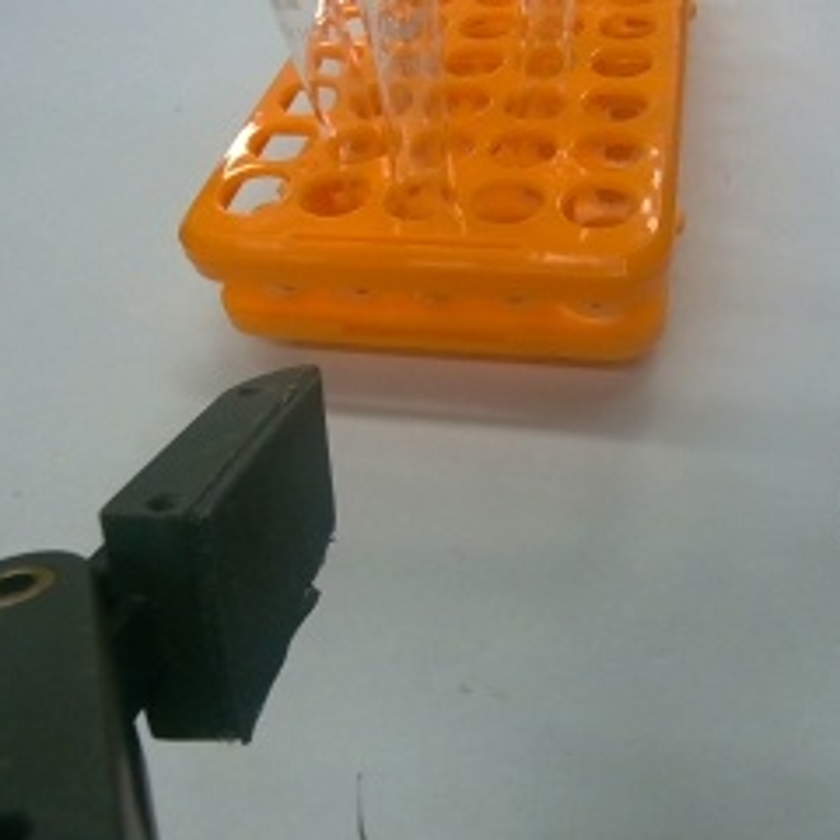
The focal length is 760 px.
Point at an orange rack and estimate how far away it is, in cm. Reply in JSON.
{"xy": [495, 260], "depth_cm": 17.8}
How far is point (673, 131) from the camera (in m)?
0.202
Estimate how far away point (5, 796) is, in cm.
4.7
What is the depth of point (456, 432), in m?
0.206
